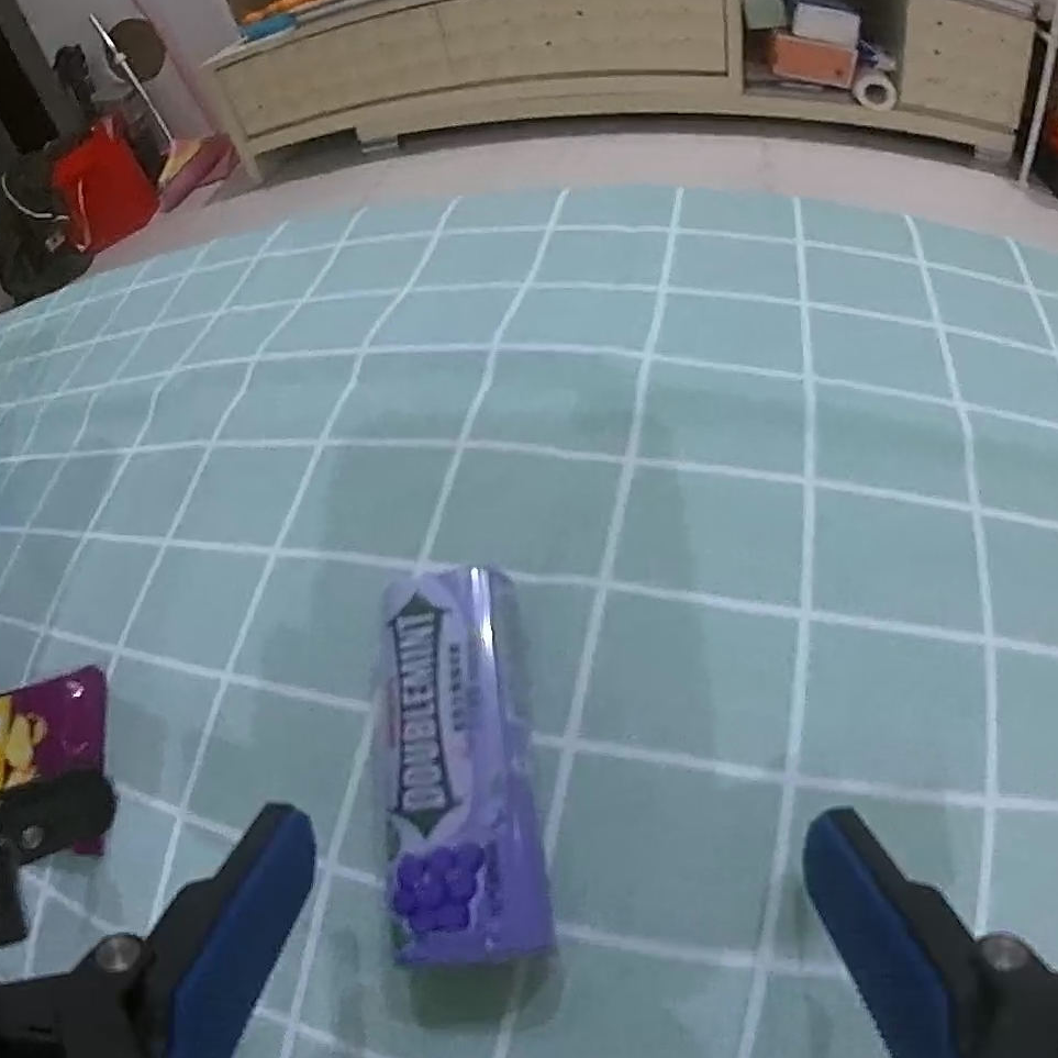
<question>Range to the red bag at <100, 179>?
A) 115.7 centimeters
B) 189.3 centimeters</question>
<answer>A</answer>
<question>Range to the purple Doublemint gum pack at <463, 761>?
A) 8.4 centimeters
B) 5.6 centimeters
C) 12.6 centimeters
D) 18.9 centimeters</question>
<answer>C</answer>
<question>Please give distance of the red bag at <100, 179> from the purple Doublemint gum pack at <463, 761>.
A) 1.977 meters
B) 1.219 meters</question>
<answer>A</answer>
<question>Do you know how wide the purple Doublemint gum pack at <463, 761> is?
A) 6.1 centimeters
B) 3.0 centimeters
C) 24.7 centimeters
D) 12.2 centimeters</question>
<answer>B</answer>
